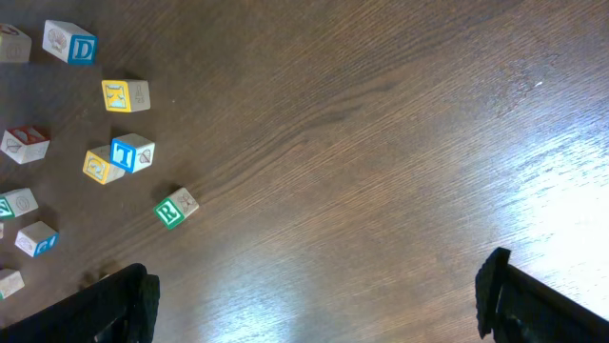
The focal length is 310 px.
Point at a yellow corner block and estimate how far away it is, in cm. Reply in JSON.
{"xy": [115, 87], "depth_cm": 30.5}
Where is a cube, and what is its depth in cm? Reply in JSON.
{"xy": [26, 142], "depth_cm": 36.0}
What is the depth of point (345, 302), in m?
0.361
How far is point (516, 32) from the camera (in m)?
0.243
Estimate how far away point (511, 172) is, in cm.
27.7
